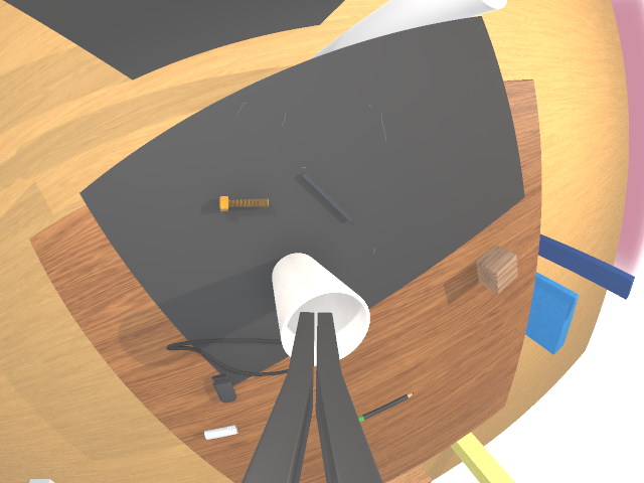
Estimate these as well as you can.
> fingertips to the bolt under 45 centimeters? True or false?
True.
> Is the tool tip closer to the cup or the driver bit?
cup
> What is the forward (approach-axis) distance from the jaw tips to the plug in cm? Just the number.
13
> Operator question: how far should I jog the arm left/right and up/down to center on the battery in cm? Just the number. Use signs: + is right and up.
-15, -34
